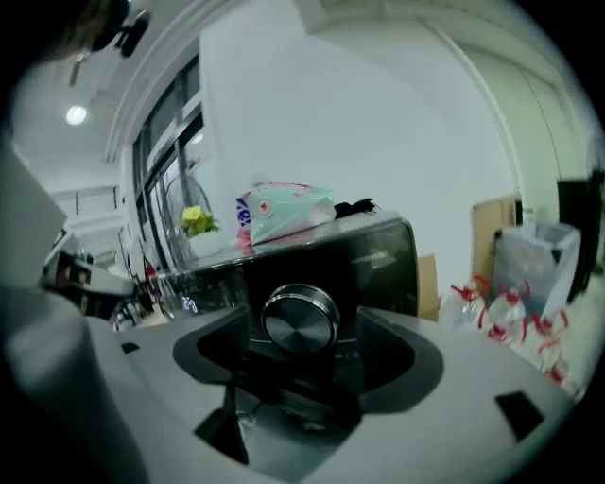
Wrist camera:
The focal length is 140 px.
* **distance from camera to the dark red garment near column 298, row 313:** Not in view
